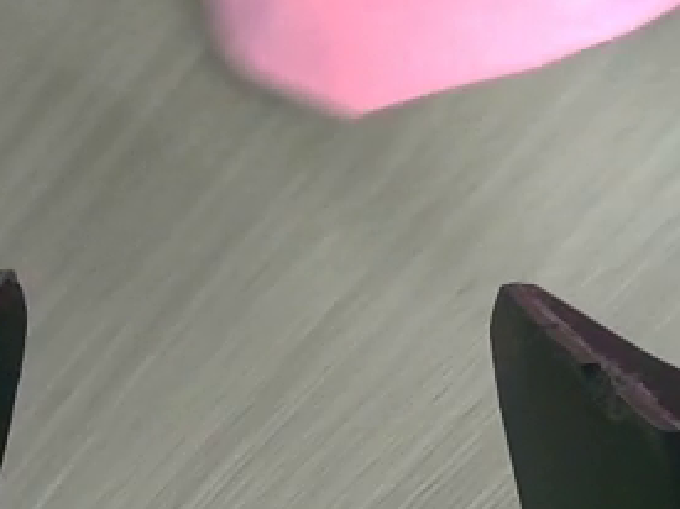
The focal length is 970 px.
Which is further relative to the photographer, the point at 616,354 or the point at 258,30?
the point at 258,30

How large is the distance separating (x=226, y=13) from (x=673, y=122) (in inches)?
4.96

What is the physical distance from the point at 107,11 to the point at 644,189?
15.8 cm

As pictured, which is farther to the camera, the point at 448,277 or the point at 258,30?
the point at 448,277

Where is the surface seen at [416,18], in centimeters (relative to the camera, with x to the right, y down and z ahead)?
(1.8, -5.7, 23.2)

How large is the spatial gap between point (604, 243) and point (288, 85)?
0.339ft

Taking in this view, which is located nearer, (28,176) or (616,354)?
(616,354)

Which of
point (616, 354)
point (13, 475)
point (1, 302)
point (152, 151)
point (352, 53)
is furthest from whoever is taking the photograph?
point (13, 475)

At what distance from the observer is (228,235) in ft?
0.924

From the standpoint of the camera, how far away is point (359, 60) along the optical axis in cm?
23.7

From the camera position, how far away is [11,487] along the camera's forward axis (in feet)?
1.014

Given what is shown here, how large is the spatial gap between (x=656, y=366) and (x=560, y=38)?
0.467 feet

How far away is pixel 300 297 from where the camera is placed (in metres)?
0.287

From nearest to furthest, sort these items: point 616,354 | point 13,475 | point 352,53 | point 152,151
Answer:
point 616,354, point 352,53, point 152,151, point 13,475

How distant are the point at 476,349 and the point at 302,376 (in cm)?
5.2

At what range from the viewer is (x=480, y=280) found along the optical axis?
0.285 meters

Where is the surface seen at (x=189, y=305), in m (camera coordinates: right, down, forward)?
(-0.045, 0.015, 0.288)

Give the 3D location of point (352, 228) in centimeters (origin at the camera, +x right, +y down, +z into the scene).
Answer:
(0.3, -0.8, 28.0)

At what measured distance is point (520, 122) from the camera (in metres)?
0.270

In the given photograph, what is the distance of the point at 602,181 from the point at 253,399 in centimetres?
12.0

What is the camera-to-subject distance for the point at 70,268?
0.285 m

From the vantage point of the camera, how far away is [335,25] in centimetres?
23.7

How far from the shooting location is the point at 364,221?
0.917 feet
